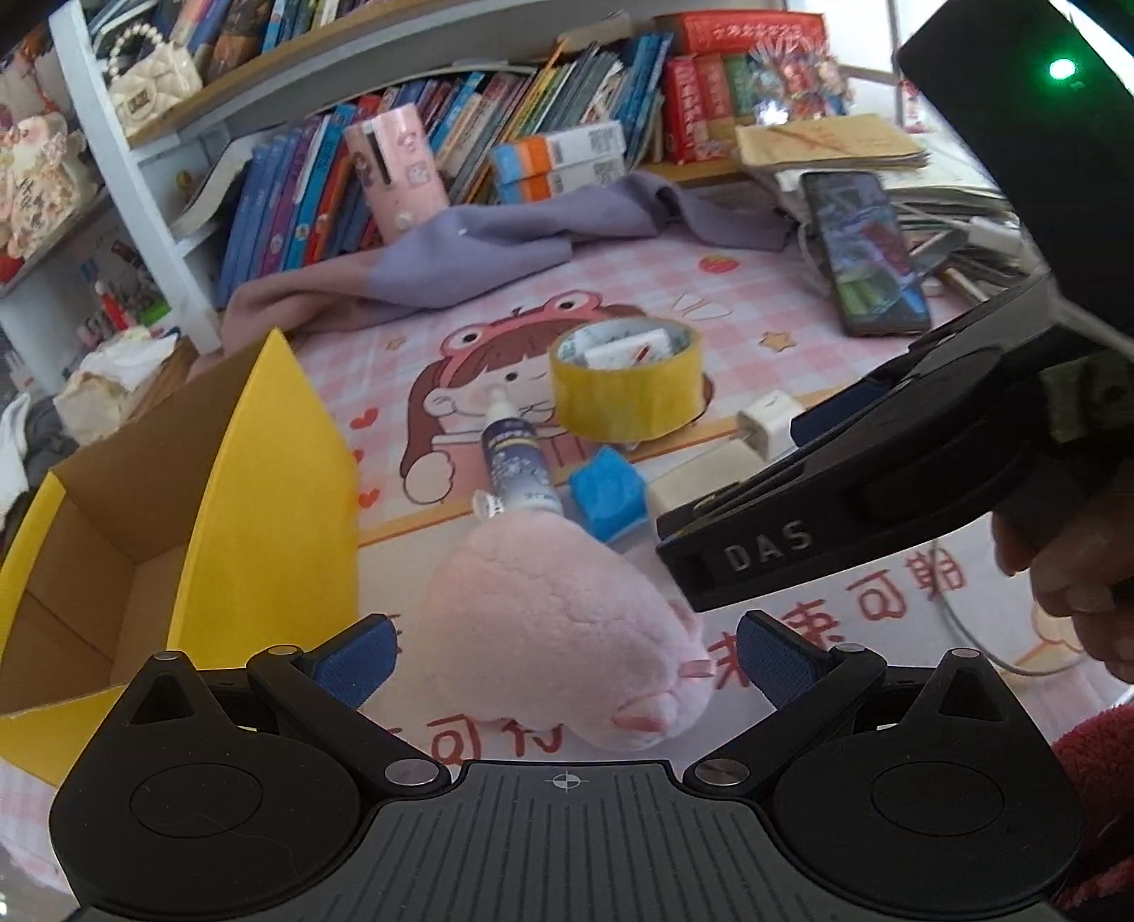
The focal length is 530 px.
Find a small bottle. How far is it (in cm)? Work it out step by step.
Location: (514, 456)
Endpoints: (487, 465), (539, 447)
Size in pixels = √((539 − 487)² + (465 − 447)²) = 55 px
Physical size ≈ 2.9 cm
Depth = focal length × physical size / size in pixels = 530 × 2.9 / 55 = 27.9 cm
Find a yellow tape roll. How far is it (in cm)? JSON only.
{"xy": [643, 401], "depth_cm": 26.9}
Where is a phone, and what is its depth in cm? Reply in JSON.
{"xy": [879, 296], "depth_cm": 32.2}
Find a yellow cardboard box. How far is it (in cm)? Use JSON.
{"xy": [203, 532], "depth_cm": 14.9}
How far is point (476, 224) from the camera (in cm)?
46.1
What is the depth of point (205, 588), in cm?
14.2
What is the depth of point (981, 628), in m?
0.180
